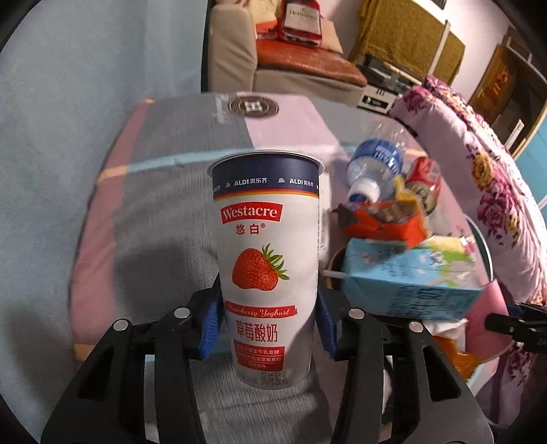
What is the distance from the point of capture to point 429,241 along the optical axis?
13.8 centimetres

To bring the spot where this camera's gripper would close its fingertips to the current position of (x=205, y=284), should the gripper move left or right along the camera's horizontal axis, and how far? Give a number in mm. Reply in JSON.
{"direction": "left", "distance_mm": 50}

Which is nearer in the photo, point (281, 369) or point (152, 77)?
point (281, 369)

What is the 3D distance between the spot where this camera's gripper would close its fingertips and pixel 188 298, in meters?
0.071

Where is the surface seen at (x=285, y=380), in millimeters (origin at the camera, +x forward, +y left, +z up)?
(81, -9, -77)

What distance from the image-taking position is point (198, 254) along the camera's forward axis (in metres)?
0.171

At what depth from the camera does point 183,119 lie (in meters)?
0.263

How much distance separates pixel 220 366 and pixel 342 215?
6.38 inches

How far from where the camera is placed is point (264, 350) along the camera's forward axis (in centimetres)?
7.8

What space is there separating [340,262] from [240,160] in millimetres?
126

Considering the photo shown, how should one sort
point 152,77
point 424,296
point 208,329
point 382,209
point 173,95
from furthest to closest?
point 173,95 > point 152,77 > point 382,209 > point 424,296 > point 208,329

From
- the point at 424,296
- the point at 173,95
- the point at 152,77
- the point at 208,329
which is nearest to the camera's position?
the point at 208,329

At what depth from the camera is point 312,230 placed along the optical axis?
81 millimetres

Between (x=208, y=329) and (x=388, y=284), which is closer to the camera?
(x=208, y=329)

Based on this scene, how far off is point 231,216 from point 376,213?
0.409 feet

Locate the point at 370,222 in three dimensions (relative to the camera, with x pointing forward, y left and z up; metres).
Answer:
(0.151, -0.081, 0.000)

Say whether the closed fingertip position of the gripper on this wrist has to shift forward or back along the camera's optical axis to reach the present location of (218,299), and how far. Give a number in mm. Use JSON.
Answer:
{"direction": "back", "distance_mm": 43}

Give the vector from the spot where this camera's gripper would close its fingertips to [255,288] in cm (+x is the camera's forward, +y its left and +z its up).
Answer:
(-5.6, 0.4, 1.0)

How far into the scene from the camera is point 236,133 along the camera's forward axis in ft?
0.854

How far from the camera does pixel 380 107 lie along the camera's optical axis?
4.211 ft

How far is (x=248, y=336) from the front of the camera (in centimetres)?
7.9

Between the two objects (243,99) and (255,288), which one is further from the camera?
(243,99)

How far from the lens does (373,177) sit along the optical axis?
193mm

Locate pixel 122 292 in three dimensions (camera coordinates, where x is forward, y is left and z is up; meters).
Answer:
(0.140, 0.123, -0.059)

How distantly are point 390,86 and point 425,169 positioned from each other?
1.590 metres

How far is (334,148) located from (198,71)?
0.675 meters
